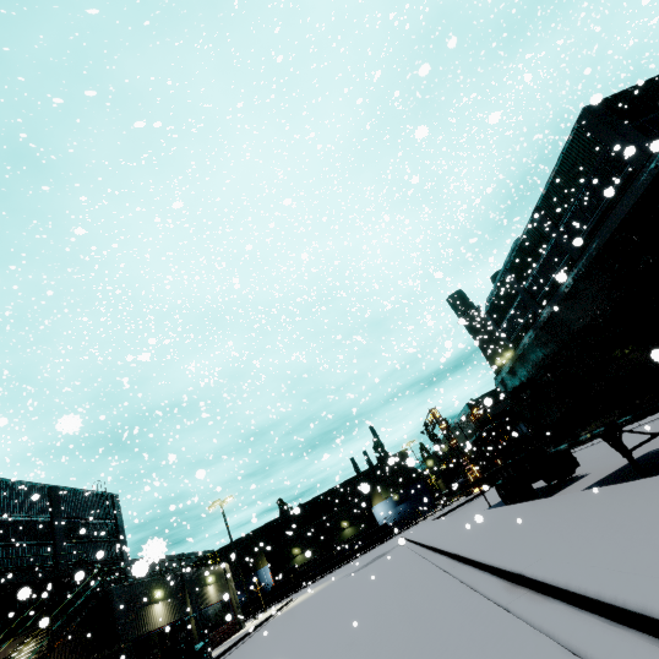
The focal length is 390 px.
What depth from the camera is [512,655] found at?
3.86m

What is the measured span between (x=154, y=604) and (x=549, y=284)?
115ft

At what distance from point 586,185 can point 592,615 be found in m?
27.6

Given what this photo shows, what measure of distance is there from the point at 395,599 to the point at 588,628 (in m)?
8.11

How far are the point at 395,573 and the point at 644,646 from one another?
14402 millimetres

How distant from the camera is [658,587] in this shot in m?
2.83

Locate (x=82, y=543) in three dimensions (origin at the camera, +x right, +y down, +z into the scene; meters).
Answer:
(-19.27, 16.67, 31.93)

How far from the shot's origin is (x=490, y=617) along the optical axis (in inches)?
206

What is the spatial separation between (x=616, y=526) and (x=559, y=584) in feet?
4.80

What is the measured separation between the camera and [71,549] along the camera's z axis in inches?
1204

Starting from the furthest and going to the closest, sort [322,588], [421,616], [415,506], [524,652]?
1. [415,506]
2. [322,588]
3. [421,616]
4. [524,652]

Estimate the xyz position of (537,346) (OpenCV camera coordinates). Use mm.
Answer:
(5312, 398, 9863)

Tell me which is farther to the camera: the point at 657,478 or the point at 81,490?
the point at 81,490

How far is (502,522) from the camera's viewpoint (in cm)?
1045

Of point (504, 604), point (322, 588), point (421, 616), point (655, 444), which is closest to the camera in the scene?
point (504, 604)

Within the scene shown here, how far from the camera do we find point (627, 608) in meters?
2.93

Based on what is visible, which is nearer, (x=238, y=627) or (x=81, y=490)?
(x=238, y=627)

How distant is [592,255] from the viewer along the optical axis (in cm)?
677

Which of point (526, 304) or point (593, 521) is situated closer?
point (593, 521)

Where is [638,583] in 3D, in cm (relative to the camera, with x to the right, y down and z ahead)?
(241, 197, 306)

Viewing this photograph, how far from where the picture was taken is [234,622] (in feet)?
105

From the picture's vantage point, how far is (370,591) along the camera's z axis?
14.4 m

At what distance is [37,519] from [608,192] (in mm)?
37239
